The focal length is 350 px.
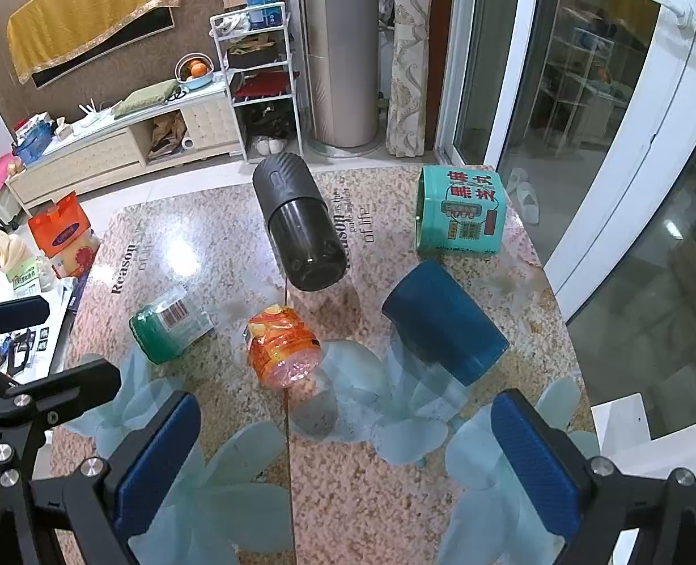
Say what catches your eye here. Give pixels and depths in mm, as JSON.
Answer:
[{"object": "orange plastic jar", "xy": [283, 346], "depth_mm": 286}, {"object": "teal tin", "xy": [461, 219], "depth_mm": 341}, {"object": "green jar", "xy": [169, 323], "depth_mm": 312}, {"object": "large dark grey cylinder", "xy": [300, 226], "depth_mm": 359}, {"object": "blue cup", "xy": [444, 330], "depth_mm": 297}]

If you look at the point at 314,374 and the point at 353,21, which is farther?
the point at 353,21

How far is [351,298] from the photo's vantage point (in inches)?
15.17

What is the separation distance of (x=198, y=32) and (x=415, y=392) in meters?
1.97

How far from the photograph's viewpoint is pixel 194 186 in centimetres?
162.5

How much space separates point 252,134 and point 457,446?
178.8 cm

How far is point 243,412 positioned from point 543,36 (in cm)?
113.9

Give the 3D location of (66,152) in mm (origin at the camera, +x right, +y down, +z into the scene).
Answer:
(-1622, -763, 1410)

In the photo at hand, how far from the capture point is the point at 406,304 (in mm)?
308

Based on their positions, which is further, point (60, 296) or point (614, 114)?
point (614, 114)

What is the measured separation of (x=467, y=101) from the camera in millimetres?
1439

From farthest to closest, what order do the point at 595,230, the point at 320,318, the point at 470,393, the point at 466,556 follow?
the point at 595,230
the point at 320,318
the point at 470,393
the point at 466,556

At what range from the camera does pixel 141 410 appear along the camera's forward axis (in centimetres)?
31.5

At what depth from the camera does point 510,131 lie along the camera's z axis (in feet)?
3.25

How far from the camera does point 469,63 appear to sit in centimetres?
126.0

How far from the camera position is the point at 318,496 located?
0.886ft

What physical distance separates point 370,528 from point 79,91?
7.971 feet

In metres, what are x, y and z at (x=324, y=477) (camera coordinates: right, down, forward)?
(-0.021, 0.177, 0.281)
